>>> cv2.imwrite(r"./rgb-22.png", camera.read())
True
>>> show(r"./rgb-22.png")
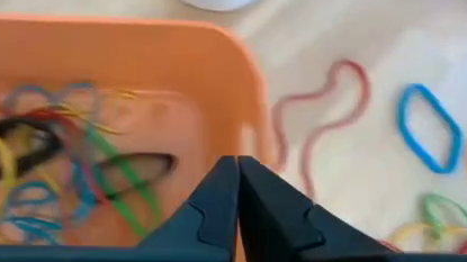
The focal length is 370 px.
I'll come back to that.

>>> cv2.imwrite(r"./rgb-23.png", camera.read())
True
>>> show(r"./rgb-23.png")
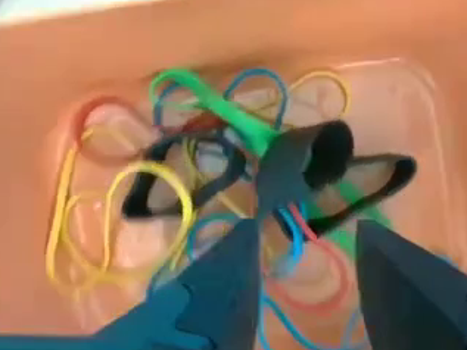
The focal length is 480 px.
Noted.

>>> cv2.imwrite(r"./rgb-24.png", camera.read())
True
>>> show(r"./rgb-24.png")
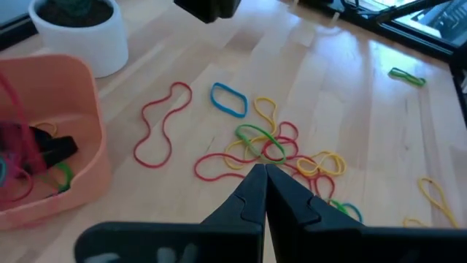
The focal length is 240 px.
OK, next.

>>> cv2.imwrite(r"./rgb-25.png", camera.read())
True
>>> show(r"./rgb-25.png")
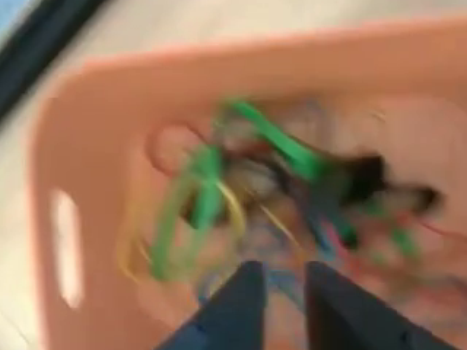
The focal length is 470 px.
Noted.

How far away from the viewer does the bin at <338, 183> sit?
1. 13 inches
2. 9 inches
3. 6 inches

2

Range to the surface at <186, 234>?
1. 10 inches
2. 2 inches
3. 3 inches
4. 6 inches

1

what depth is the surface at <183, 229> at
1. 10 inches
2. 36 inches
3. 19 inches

1

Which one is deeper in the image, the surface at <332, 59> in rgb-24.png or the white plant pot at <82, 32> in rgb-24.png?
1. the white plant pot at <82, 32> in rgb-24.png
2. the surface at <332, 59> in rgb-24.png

2

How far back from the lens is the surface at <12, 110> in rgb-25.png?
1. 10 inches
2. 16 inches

1

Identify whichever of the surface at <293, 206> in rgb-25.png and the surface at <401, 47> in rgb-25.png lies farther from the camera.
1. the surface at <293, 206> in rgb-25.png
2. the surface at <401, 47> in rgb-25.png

1

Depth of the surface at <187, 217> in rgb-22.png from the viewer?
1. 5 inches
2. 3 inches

2

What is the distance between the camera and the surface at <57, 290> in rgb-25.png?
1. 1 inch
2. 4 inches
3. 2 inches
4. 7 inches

4

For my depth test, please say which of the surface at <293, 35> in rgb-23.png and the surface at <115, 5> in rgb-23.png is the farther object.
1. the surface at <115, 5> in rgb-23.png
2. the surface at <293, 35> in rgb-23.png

2

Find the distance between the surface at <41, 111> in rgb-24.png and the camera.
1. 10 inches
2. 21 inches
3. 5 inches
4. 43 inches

1

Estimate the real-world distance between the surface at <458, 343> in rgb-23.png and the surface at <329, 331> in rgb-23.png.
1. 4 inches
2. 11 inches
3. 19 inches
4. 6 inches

4

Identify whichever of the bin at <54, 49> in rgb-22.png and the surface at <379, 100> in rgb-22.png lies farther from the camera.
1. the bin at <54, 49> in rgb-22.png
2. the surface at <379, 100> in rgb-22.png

2

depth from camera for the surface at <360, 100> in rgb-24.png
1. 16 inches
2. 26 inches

1

